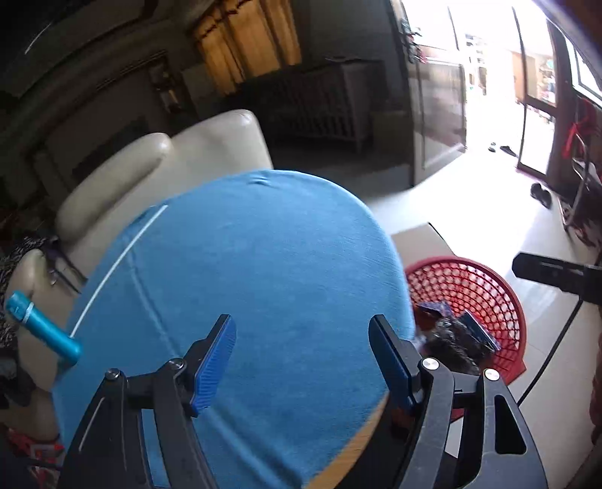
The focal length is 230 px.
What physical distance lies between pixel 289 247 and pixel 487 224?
50.79 inches

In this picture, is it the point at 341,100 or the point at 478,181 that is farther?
the point at 341,100

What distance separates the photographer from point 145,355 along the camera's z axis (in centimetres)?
28.3

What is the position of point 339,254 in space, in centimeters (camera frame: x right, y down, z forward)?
(5.6, -0.5, 32.9)

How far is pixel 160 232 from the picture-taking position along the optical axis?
1.777 feet

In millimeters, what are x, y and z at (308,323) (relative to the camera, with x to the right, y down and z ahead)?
(10, 77, 267)

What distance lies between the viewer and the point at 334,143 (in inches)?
81.49

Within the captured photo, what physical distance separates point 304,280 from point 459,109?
200.3 centimetres

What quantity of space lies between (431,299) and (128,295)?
0.621 m

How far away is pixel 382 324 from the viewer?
0.326 feet

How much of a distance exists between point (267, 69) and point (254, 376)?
344.3 centimetres

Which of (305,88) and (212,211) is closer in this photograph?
(212,211)

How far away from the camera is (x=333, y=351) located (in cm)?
23.5

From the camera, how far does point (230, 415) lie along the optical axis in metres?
0.205

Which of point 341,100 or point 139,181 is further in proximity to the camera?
point 341,100

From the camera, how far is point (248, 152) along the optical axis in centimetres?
82.2

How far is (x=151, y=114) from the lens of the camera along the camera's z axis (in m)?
3.049

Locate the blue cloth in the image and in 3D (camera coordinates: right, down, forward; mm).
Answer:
(244, 282), at (-84, 37, 339)
